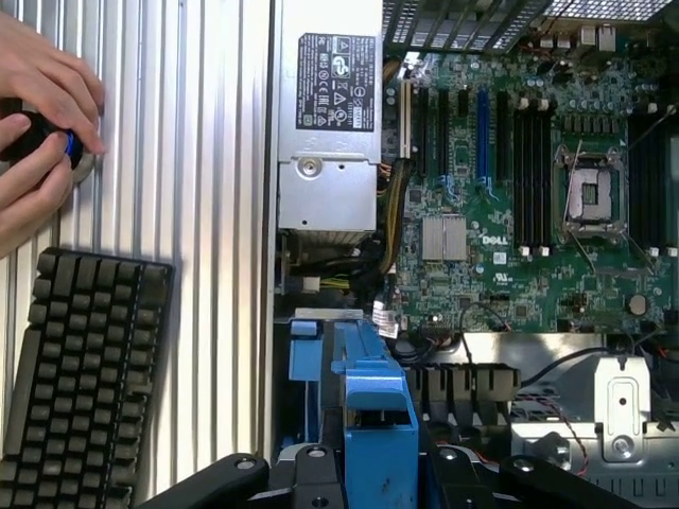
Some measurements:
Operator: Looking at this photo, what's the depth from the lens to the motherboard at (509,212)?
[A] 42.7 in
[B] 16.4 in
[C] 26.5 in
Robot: [B] 16.4 in
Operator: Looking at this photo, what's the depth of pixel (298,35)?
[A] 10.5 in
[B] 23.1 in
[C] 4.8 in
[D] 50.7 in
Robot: [A] 10.5 in
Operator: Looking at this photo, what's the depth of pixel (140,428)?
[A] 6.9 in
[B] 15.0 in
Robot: [B] 15.0 in
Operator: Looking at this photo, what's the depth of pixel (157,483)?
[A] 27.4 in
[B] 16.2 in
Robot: [B] 16.2 in
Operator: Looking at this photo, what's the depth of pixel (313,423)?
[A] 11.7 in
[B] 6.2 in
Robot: [A] 11.7 in
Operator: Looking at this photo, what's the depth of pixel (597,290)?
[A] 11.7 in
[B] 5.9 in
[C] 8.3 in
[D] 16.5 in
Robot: [D] 16.5 in
